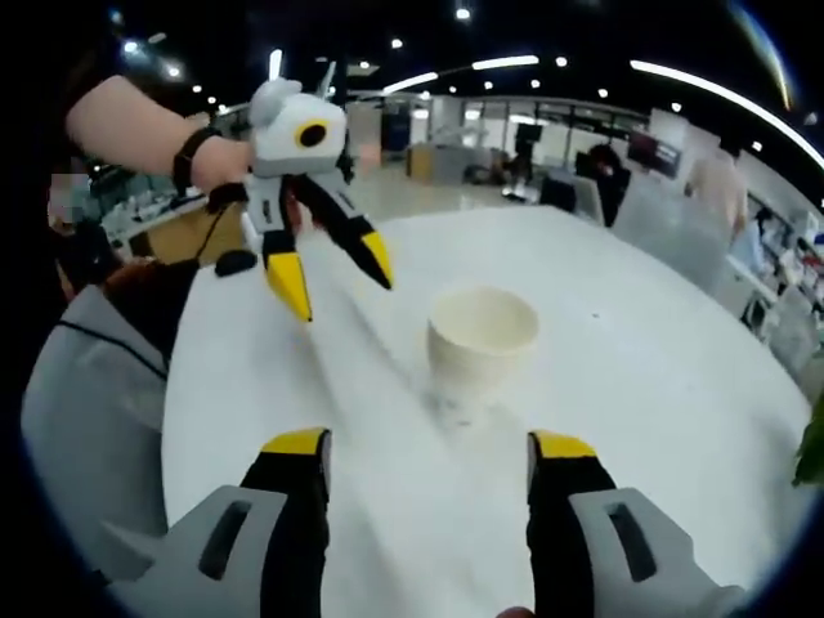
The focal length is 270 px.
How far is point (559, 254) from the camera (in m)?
0.561
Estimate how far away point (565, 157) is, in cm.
392.4
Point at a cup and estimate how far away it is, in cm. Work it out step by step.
Location: (482, 334)
Endpoints: (428, 319), (511, 374)
Span in pixels = √((511 − 428)² + (374 − 319)²) = 100 px
Physical span ≈ 6.2 cm
Depth = focal length × physical span ÷ span in pixels = 270 × 6.2 ÷ 100 = 16.7 cm
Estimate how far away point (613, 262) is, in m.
0.570
